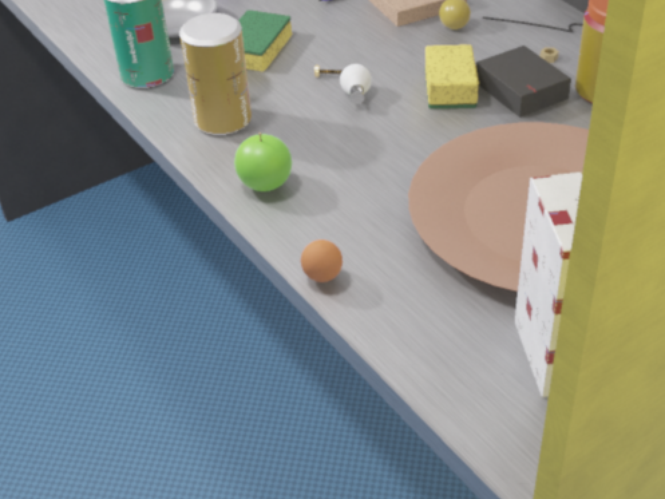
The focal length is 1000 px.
The camera sees point [113, 393] at a depth of 73.1 inches.
Of point [230, 254] and point [499, 99], the one sitting further away is point [230, 254].
In camera coordinates, the can located at [138, 30] has a depth of 45.5 inches.
The can located at [138, 30] and point [499, 99] are 16.7 inches apart.
Seen from the camera, the ball located at [455, 12] lies at a depth of 49.5 inches.
The real-world distance between point [455, 245] and the ball located at [455, 12] is approximately 16.6 inches.
